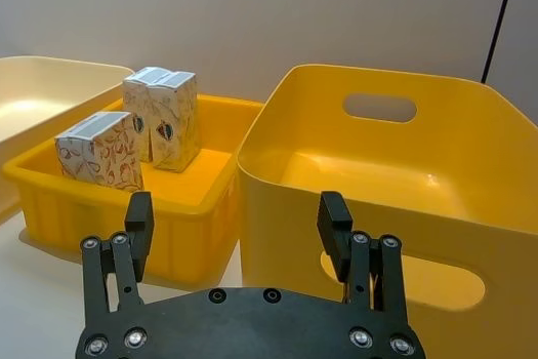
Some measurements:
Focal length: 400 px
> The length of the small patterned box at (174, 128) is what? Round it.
approx. 0.11 m
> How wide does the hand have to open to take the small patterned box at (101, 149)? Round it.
approx. 0.07 m
